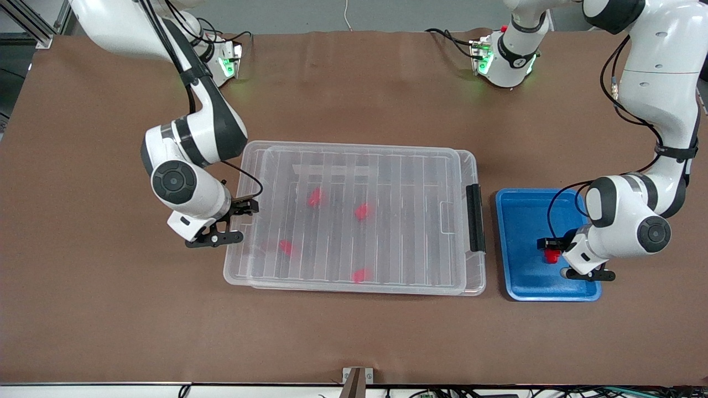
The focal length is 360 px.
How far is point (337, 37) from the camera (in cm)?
137.1
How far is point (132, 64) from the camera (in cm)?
135.2
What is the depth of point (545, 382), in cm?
95.7
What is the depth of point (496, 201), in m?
1.12
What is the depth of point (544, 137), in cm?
121.6
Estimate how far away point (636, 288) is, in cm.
103.3
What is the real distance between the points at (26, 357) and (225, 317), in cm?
55.6
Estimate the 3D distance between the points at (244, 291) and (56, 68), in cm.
114.7
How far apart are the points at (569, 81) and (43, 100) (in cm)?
191.2
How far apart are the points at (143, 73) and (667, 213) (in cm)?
164.2
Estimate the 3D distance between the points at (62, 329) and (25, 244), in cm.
30.9
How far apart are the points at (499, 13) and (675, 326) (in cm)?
220.3
